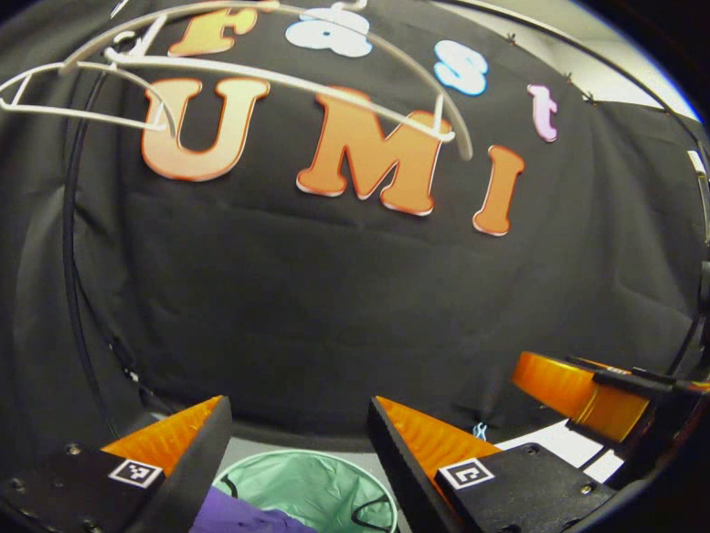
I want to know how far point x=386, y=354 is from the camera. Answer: about 85.0 centimeters
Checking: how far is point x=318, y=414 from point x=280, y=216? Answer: about 77.8 centimeters
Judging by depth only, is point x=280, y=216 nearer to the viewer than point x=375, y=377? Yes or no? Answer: yes
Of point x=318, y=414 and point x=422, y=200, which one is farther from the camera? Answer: point x=318, y=414
